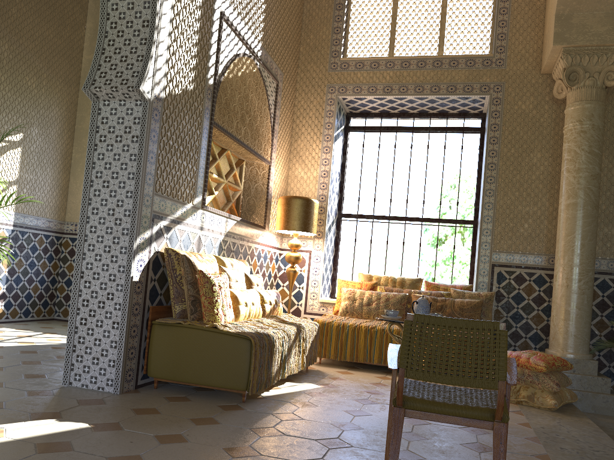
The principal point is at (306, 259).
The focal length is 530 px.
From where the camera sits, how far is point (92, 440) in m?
4.02

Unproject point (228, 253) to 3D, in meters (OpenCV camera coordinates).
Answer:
(-1.18, -0.10, 7.96)

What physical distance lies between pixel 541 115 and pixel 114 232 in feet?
24.6

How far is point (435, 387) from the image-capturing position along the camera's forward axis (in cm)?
392

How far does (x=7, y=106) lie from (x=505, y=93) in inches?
363

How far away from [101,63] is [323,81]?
5.49 meters

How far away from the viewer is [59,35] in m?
11.2

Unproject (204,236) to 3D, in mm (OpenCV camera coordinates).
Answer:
(-1386, -307, 7154)

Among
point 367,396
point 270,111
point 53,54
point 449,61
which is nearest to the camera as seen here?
point 367,396

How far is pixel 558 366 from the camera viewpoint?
276 inches

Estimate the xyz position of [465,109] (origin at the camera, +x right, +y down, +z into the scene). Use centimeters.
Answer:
(311, -294, 1041)

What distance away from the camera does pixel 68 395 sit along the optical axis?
5282 mm

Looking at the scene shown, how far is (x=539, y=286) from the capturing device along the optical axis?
30.0 ft

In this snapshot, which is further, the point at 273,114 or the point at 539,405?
the point at 273,114

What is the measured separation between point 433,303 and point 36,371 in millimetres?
5932

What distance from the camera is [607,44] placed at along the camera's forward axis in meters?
8.10

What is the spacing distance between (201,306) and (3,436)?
8.03 feet

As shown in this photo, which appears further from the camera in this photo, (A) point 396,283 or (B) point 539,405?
(A) point 396,283

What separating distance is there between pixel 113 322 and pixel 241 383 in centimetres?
149

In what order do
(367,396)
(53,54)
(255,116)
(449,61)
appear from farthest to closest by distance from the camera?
(53,54), (449,61), (255,116), (367,396)

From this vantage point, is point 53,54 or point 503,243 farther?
point 53,54

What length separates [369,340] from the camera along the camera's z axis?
849 centimetres

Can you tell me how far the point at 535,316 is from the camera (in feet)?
30.0
